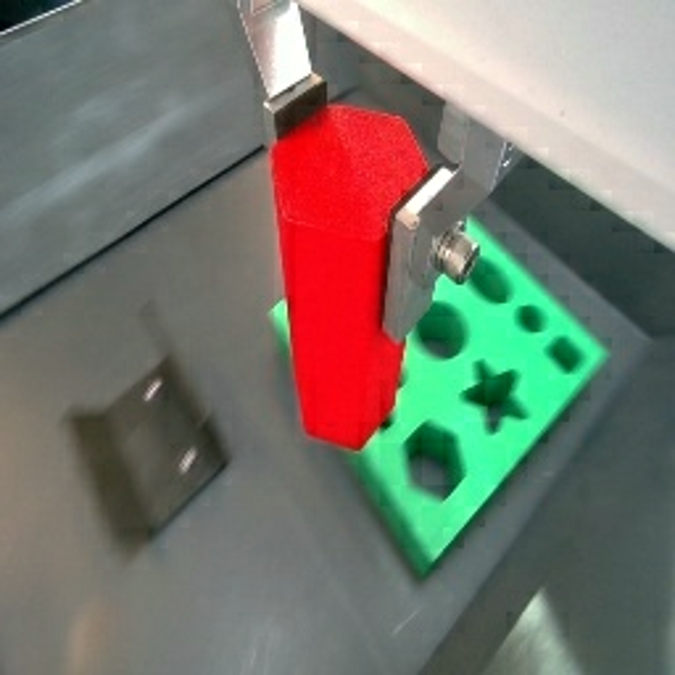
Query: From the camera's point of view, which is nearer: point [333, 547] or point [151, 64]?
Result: That would be point [333, 547].
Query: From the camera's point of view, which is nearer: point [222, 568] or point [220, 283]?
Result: That would be point [222, 568].
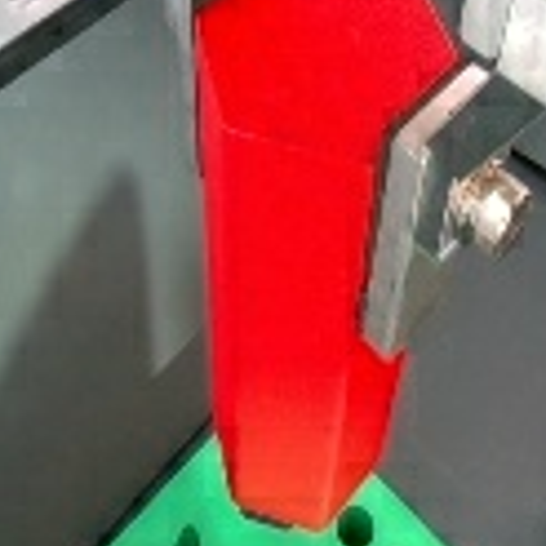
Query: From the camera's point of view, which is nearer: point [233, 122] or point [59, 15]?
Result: That would be point [233, 122].
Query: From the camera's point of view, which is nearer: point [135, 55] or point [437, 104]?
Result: That would be point [437, 104].
